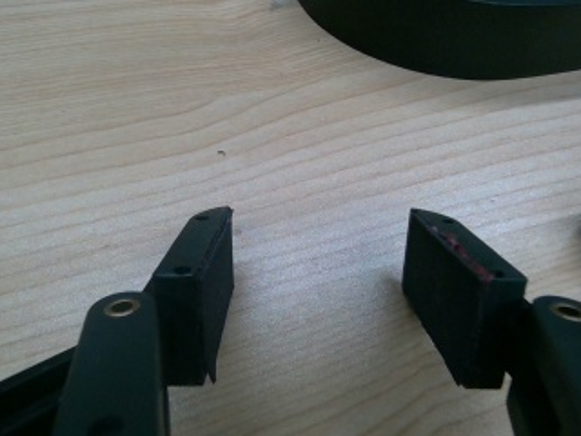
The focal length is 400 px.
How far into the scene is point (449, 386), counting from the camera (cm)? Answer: about 10 centimetres
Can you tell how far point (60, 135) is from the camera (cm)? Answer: about 13 centimetres
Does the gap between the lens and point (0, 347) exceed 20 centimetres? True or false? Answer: false
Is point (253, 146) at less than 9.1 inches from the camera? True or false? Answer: true
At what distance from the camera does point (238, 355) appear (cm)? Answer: about 10 centimetres
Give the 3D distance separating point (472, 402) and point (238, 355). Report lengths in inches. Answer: about 2 inches
